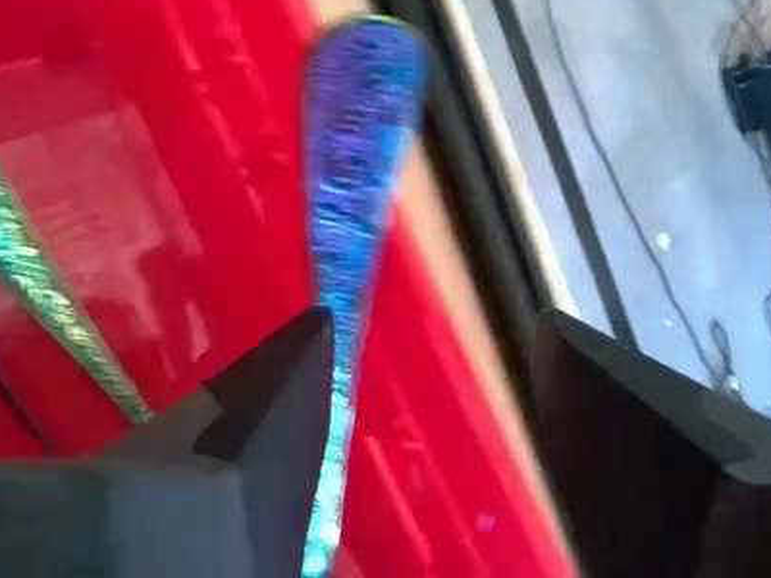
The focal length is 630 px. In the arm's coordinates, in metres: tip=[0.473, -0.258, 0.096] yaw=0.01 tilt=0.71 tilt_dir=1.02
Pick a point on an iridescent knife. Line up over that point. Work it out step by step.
Iridescent knife: at (367, 76)
Spot straight below the gripper: (272, 350)
Error right in the picture ~ -0.021 m (measured in the arm's xy plane; from this camera angle, the point appears right of the landing spot)
Error up in the picture ~ 0.037 m
Picture right, in the arm's axes = (cos(yaw), sin(yaw)) = (cos(0.01), sin(0.01)) = (1.000, 0.010)
Picture up, in the arm's axes = (-sin(yaw), cos(yaw)) = (-0.010, 1.000)
Move = error right * picture right + error up * picture up = -0.021 * (1.000, 0.010) + 0.037 * (-0.010, 1.000) = (-0.021, 0.037) m
Target = tip + move = (0.473, -0.258) + (-0.021, 0.037) = (0.452, -0.221) m
Distance to move = sqrt((-0.021)**2 + 0.037**2) = 0.043 m
Lined up already (within 0.02 m)? 0.043 >= 0.02, so no
